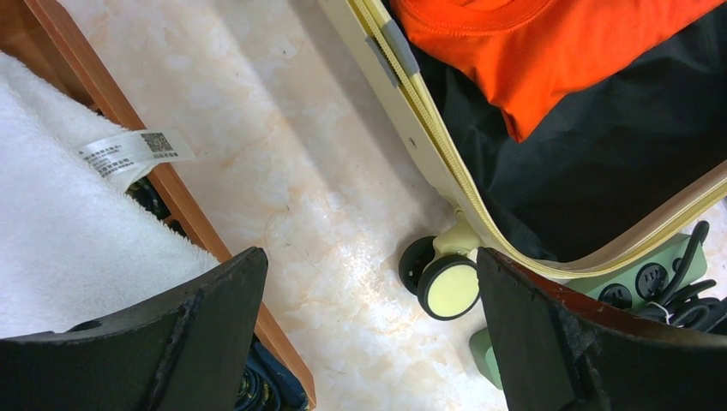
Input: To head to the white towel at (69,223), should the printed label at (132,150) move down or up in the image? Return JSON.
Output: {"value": "down"}
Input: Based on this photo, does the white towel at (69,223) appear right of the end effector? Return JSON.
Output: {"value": false}
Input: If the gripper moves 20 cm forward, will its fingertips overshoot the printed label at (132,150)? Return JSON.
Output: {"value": true}
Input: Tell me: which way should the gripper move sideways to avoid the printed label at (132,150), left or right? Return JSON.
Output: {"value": "right"}
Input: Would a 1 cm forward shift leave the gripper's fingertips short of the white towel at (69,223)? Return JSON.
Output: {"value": true}
